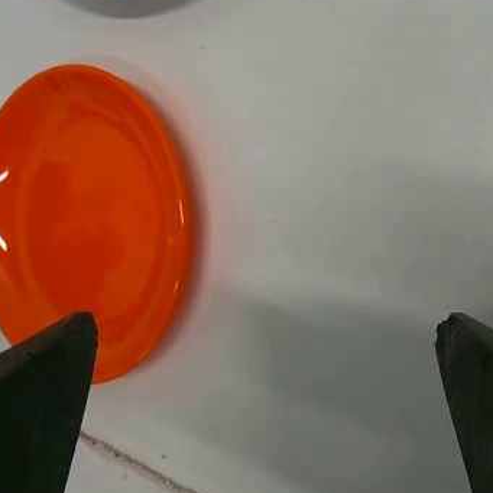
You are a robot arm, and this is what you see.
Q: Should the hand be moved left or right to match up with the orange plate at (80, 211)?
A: Left
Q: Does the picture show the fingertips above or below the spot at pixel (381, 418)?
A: Above
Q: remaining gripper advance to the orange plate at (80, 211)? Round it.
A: 4 in
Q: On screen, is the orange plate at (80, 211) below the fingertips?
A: No
